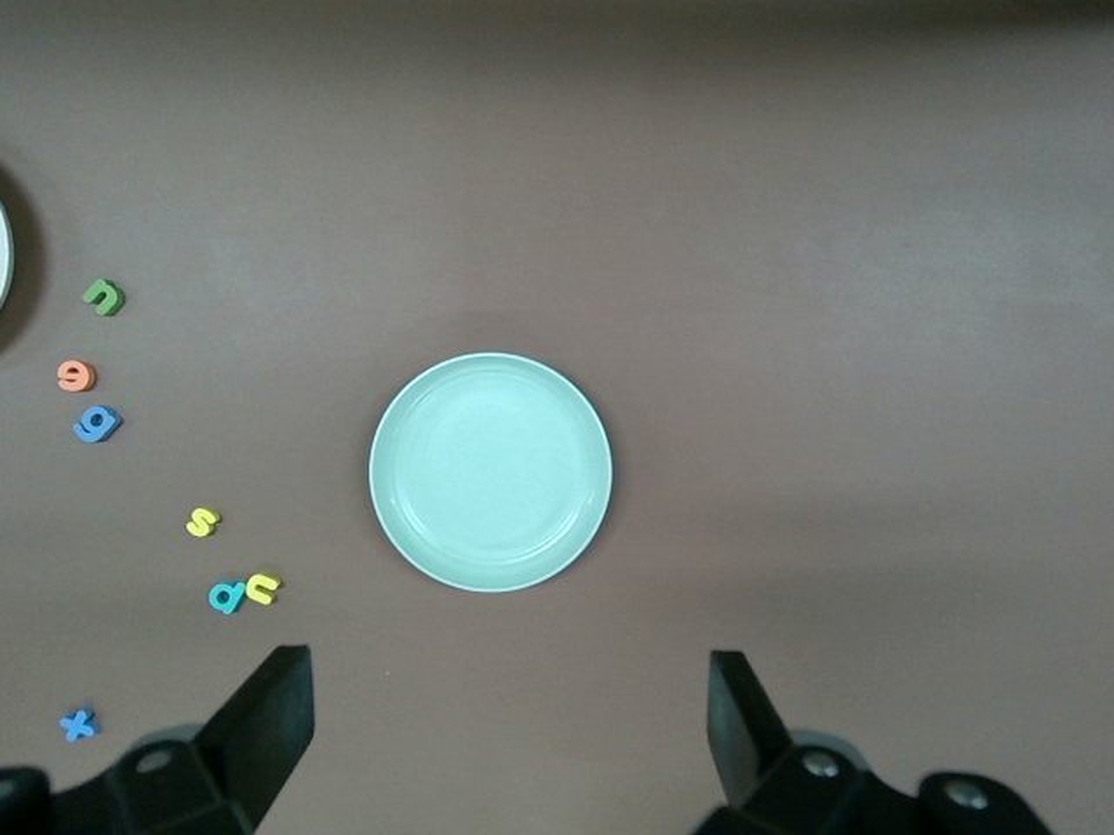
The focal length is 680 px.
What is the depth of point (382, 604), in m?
0.587
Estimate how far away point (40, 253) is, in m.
0.555
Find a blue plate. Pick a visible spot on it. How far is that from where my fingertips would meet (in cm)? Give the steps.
Where the fingertips would meet: pixel (516, 665), depth ≈ 16.4 cm
Blue plate: pixel (489, 470), depth ≈ 57.3 cm
Forward = object depth − fingertip depth = 57.3 − 16.4 = 40.9 cm
Right of the fingertips ≈ -5.0 cm
Down from the fingertips ≈ -1.7 cm
Distance = √(forward² + right² + down²) = √(40.9² + (-5.0)² + (-1.7)²) = 41.2 cm
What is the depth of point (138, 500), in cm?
57.4
